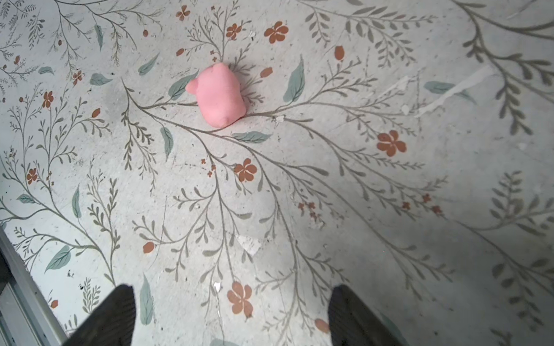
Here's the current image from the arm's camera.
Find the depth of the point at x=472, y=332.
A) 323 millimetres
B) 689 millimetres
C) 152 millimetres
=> C
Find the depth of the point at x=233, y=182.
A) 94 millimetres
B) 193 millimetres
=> B
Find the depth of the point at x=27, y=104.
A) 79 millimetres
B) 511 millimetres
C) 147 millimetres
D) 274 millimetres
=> D
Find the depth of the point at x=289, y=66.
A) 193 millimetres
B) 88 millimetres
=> A
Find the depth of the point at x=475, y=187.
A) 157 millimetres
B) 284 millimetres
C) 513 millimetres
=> A
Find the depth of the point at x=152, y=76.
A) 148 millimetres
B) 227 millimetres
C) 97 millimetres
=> B
